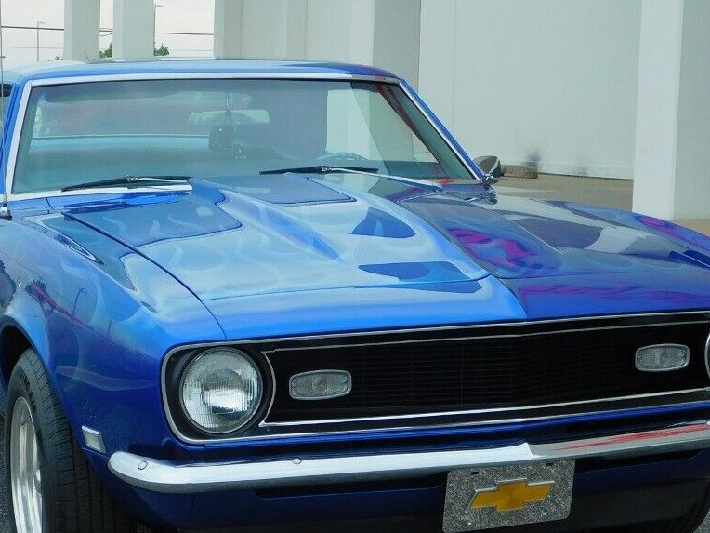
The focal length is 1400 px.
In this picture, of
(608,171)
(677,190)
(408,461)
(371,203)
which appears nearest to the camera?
(408,461)

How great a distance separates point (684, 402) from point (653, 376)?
0.31ft

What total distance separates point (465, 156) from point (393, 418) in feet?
6.37

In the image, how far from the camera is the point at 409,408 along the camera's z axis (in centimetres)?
300

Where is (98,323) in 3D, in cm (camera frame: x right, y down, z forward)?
(-55, 12, 302)

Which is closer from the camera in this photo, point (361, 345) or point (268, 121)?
point (361, 345)

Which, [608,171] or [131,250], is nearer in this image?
[131,250]

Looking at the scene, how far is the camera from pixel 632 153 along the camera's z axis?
61.3ft

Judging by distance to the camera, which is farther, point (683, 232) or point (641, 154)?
point (641, 154)

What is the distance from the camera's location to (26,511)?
11.5 ft

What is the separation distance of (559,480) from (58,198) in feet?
5.84

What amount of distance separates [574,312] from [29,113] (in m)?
2.01

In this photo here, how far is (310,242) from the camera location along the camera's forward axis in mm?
3362

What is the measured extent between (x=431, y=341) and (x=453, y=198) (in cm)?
119

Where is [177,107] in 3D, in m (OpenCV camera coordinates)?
(-0.56, -0.51, 4.45)

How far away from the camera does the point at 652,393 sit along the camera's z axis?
3.24 meters

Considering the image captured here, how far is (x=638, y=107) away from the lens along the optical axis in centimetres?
1265

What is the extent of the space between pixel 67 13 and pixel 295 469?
926 inches

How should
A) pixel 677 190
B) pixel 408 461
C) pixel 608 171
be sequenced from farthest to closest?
pixel 608 171, pixel 677 190, pixel 408 461

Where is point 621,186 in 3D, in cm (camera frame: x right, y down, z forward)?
(335, -100, 1786)

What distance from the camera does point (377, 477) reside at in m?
2.90

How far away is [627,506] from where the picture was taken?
3.30 metres

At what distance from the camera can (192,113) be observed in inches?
176
